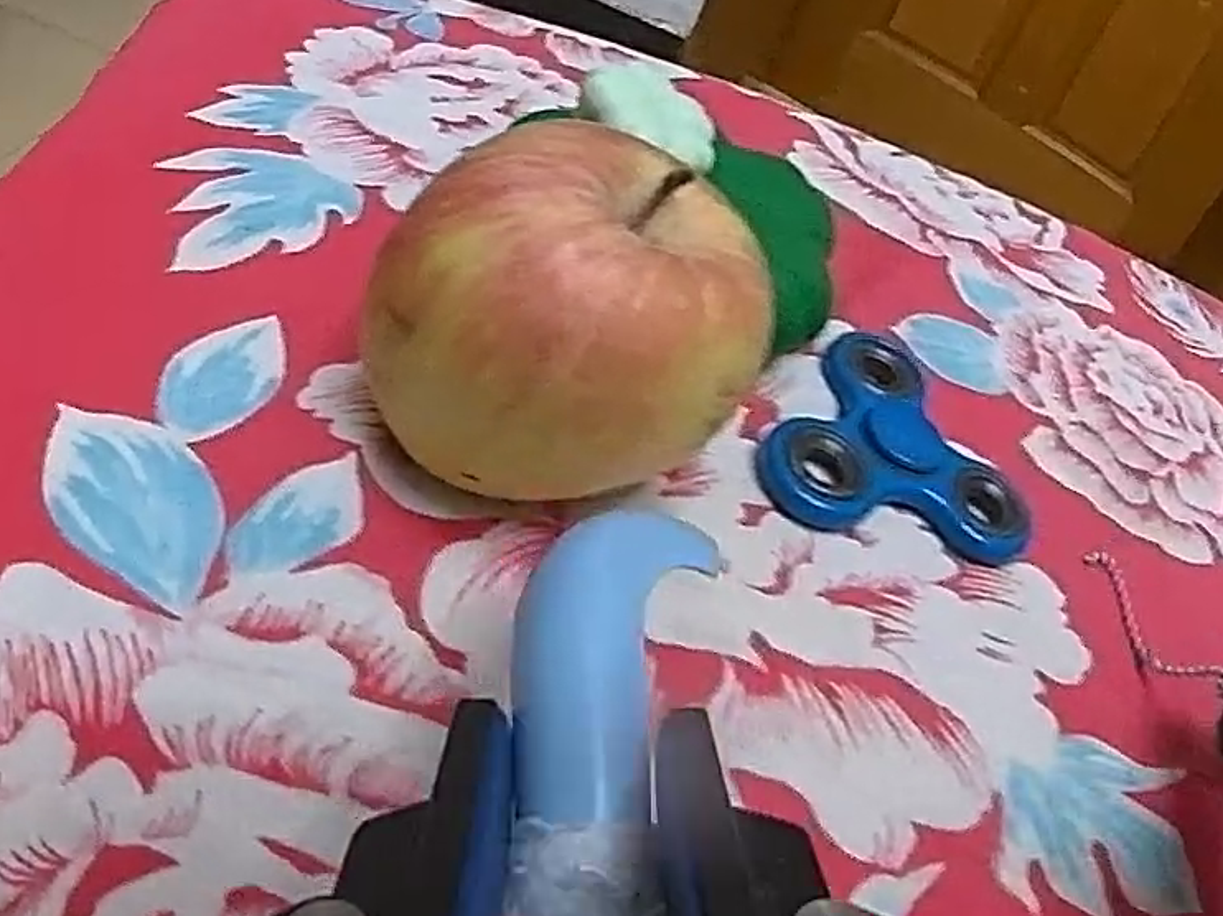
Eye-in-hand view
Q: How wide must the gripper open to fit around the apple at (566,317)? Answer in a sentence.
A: The apple at (566,317) is approximately 6.4 cm in width.
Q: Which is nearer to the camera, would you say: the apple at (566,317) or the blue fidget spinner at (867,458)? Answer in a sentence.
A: Of the apple at (566,317) and the blue fidget spinner at (867,458), the one in front from the camera's view is the apple.
